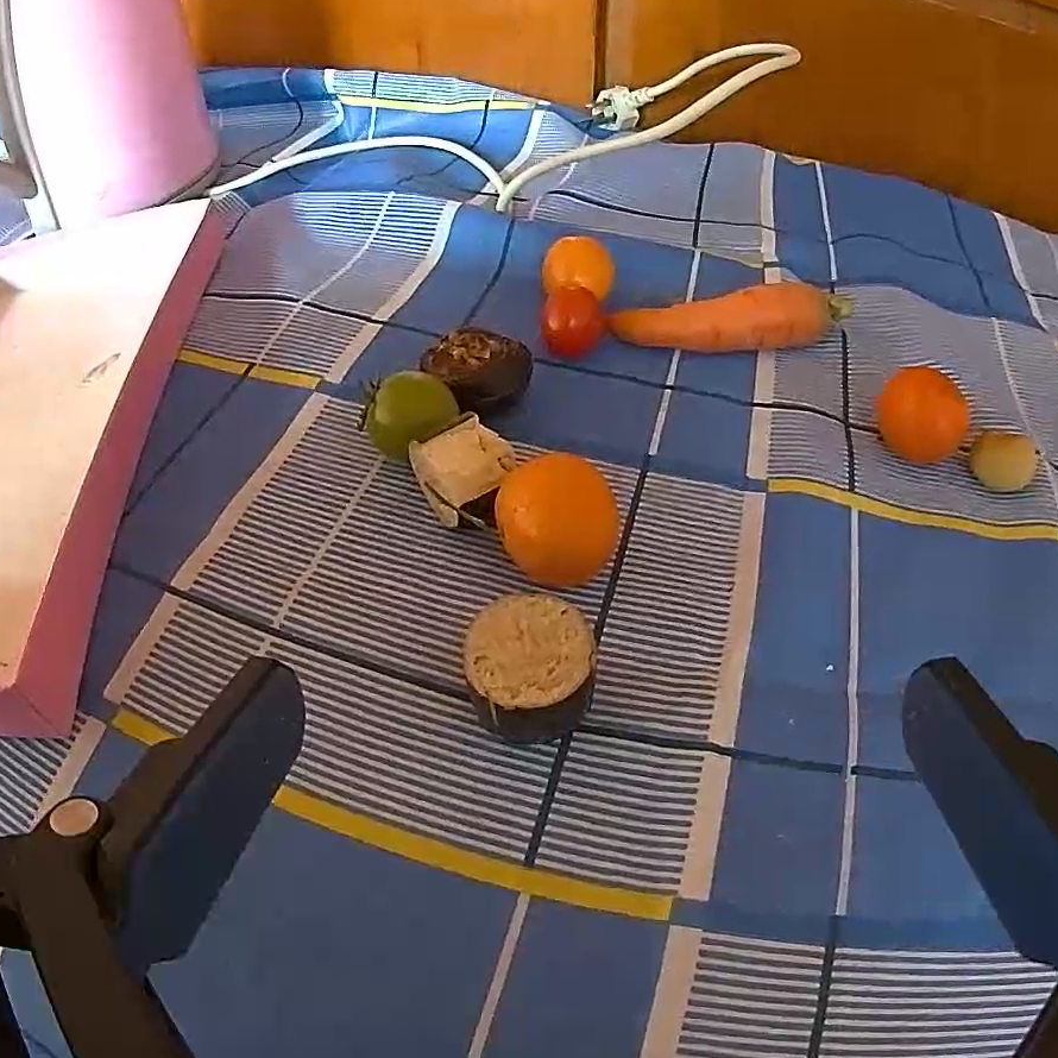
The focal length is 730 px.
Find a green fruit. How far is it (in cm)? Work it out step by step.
Location: (410, 415)
Endpoints: (368, 438), (443, 383)
Size in pixels = √((443 − 368)² + (438 − 383)²) = 93 px
Real size ≈ 3.2 cm
Depth = focal length × real size ÷ size in pixels = 730 × 3.2 ÷ 93 = 25.1 cm
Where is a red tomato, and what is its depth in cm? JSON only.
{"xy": [573, 320], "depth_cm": 29.9}
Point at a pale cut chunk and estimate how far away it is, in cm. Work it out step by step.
Location: (460, 466)
Endpoints: (425, 498), (515, 452)
Size in pixels = √((515 − 425)² + (498 − 452)²) = 101 px
Real size ≈ 3.2 cm
Depth = focal length × real size ÷ size in pixels = 730 × 3.2 ÷ 101 = 23.1 cm
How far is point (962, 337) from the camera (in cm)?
33.6
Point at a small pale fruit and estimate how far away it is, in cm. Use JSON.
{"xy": [1005, 460], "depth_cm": 25.7}
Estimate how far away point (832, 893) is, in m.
0.15
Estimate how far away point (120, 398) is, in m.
0.22
